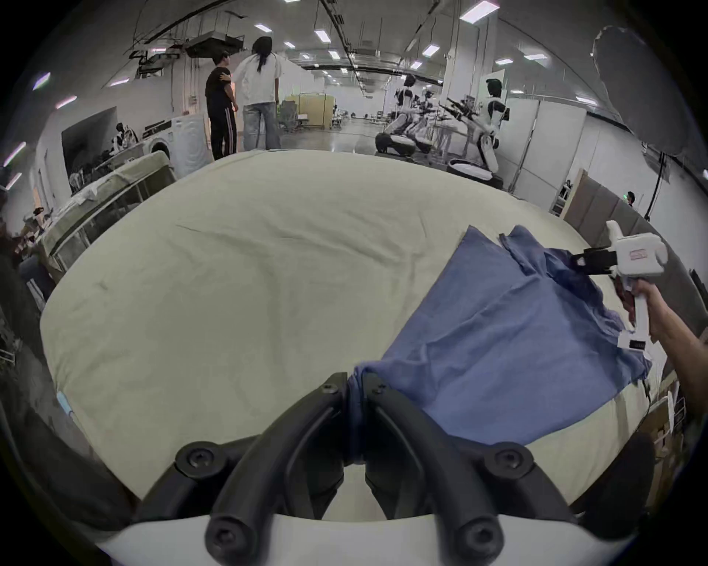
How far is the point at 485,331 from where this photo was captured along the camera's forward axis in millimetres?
187

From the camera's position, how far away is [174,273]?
235 mm

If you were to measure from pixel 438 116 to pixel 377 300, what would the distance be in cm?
471.1

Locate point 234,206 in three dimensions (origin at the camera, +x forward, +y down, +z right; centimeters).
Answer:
(38.8, -16.9, -26.1)

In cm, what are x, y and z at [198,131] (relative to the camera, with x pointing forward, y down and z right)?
(153.2, -175.1, -178.8)

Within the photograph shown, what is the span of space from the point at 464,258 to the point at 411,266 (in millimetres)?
104

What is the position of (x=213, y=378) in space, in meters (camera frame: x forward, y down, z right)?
(0.153, 0.088, -0.130)

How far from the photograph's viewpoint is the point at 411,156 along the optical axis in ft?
10.320

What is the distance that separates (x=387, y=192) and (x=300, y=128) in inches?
291.57

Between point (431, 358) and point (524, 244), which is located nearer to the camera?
point (431, 358)

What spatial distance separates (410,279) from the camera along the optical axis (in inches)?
10.58

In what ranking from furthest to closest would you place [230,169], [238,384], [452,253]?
[230,169]
[452,253]
[238,384]

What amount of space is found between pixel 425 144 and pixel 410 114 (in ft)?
4.081

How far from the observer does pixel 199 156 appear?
171.9cm

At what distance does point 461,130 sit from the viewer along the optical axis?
254.2 cm

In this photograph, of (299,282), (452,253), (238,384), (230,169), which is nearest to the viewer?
(238,384)

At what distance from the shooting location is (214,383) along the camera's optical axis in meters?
0.150

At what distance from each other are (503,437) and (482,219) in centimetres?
51.3

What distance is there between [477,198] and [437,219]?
0.373m

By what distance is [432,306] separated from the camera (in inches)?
9.12

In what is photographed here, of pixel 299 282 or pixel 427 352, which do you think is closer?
pixel 427 352

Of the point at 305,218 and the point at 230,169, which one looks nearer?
the point at 305,218

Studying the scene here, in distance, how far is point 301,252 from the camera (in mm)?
287
